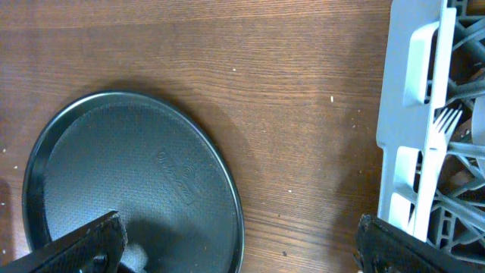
the white fork at (x=445, y=123) L-R distance from jaws	20.0 centimeters to the right
fingertip plane to the white fork at (x=445, y=123)	15.1 centimeters
